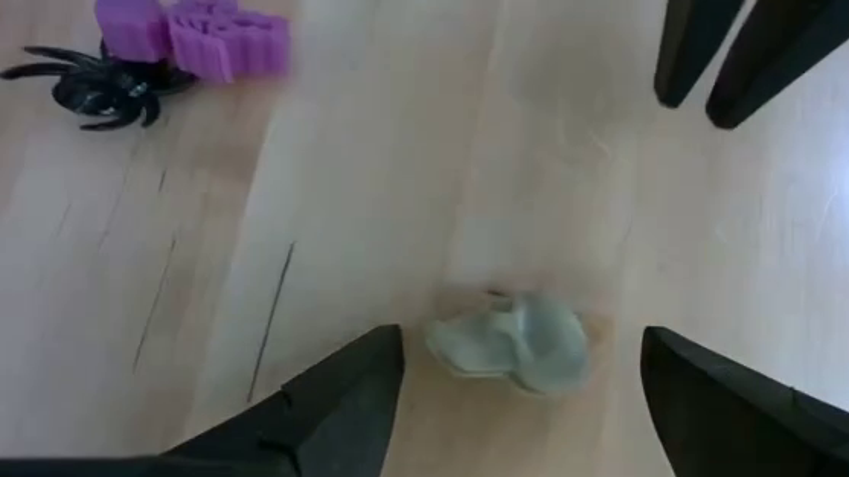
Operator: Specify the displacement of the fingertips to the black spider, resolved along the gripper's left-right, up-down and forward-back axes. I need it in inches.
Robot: Left by 3 inches, up by 2 inches, forward by 0 inches.
